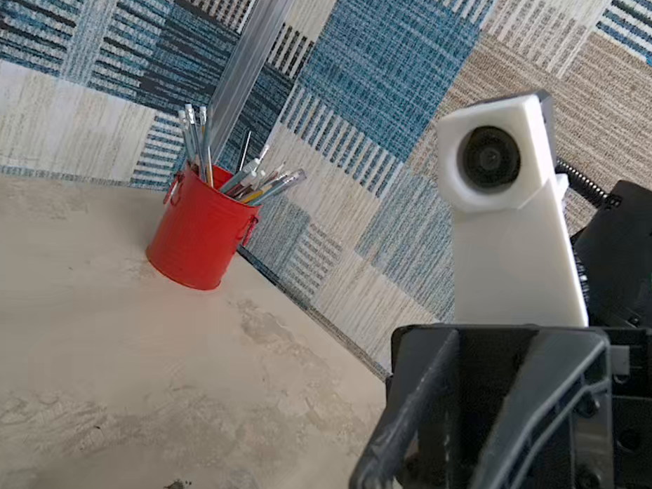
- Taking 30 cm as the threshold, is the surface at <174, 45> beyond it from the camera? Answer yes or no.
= Yes.
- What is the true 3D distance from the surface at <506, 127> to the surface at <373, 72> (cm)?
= 58.8
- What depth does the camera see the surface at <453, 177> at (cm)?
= 16.9
